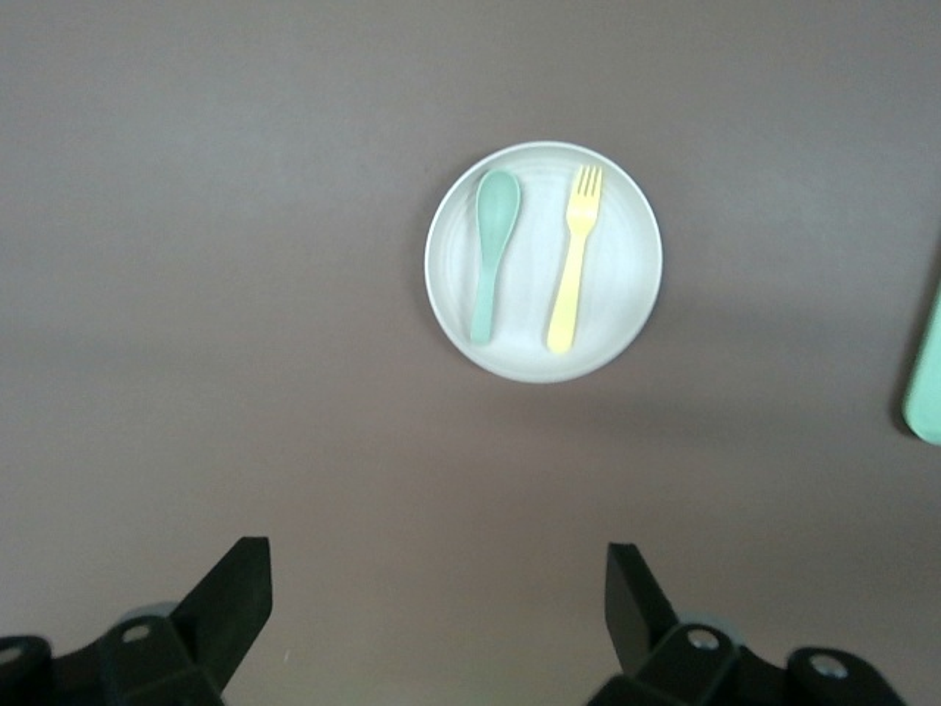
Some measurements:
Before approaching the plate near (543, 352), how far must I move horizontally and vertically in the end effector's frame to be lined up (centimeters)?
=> right 7.1 / up 3.8
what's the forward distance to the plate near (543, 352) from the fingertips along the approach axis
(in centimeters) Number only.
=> 35.6
